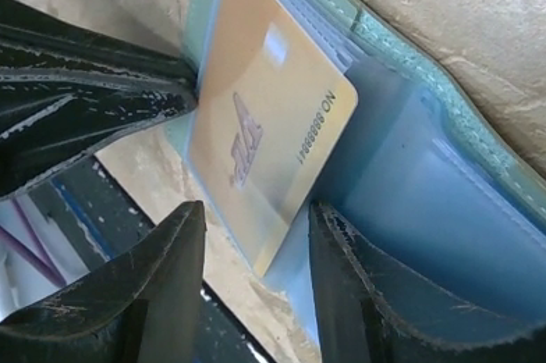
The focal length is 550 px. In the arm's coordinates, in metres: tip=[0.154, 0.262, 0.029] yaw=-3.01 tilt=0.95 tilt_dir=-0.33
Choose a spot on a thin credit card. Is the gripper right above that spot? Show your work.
Thin credit card: pixel (277, 103)
Where the gripper would land: (279, 201)
Gap right in the image ≈ -0.001 m
Gap up in the image ≈ 0.030 m
Image right, in the arm's axes = (cos(yaw), sin(yaw)) = (cos(-3.01), sin(-3.01)) = (-0.991, -0.131)
Image up, in the arm's axes = (-sin(yaw), cos(yaw)) = (0.131, -0.991)
Move = gap right × image right + gap up × image up = -0.001 × (-0.991, -0.131) + 0.030 × (0.131, -0.991) = (0.005, -0.030) m
Target = tip + move = (0.154, 0.262) + (0.005, -0.030) = (0.159, 0.232) m
Length of the move = √(0.005² + (-0.030)²) = 0.030 m
Lined up (within 0.02 m)? 0.030 ≥ 0.02, so no
